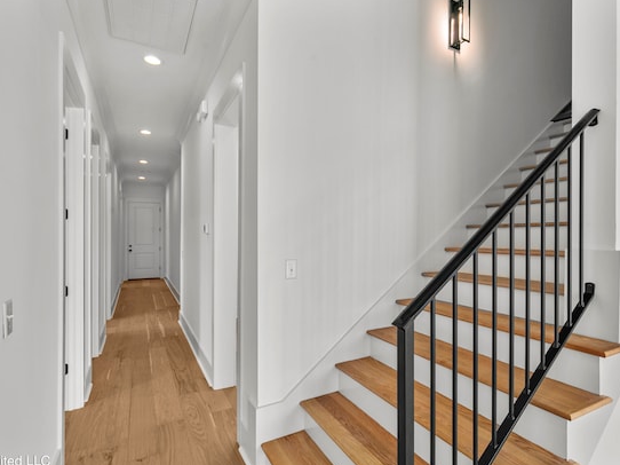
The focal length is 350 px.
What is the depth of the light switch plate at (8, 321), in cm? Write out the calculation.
Endpoints: (8, 299), (8, 337)
True span ≈ 12.7 cm
Apparent span = 337 − 299 = 38 px
Depth = focal length × true span / apparent span = 350 × 12.7 / 38 = 117.0 cm
